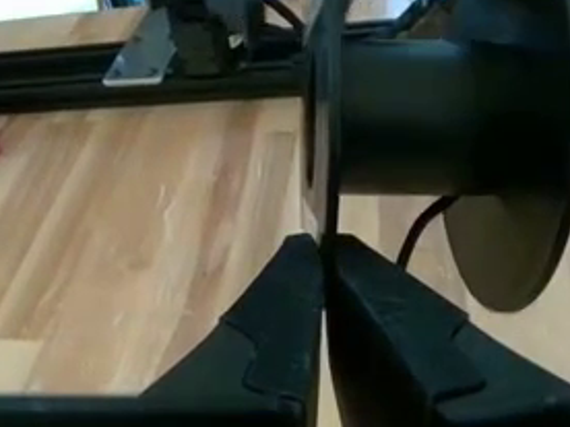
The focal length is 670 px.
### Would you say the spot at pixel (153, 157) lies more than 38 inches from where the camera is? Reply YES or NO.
NO

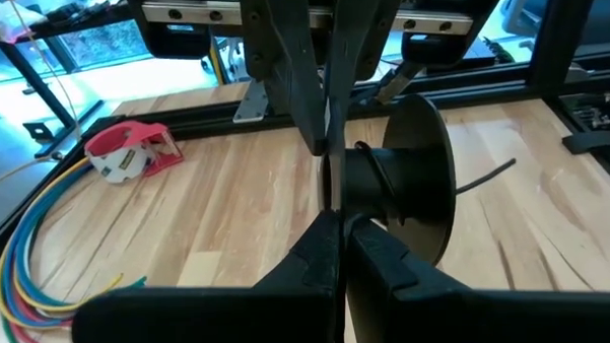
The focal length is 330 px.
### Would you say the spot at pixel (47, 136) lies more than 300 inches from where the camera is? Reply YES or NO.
NO

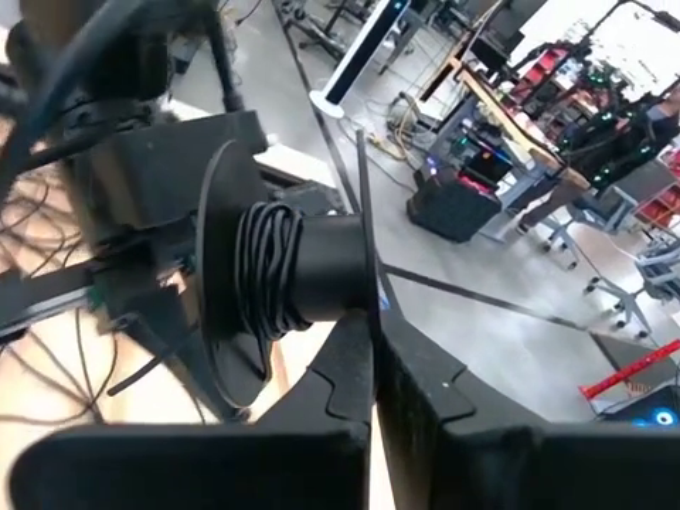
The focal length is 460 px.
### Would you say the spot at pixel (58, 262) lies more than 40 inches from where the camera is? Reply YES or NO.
NO

